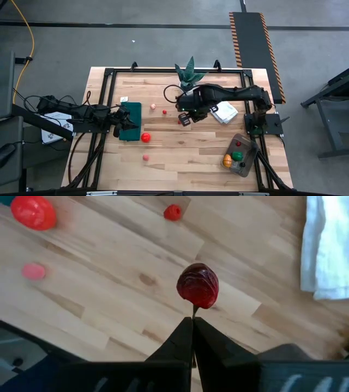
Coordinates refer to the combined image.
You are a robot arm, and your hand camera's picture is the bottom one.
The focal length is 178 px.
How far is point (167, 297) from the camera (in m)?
0.333
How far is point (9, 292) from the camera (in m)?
0.365
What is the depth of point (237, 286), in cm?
31.2
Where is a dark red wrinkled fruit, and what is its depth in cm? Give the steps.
Location: (197, 285)
Edge pixels: (182, 297), (216, 276)
Apparent span = sqrt((216 - 182)^2 + (297 - 276)^2) = 40 px
Real span: about 2.4 cm
Depth = focal length * real span / apparent span = 178 * 2.4 / 40 = 10.7 cm
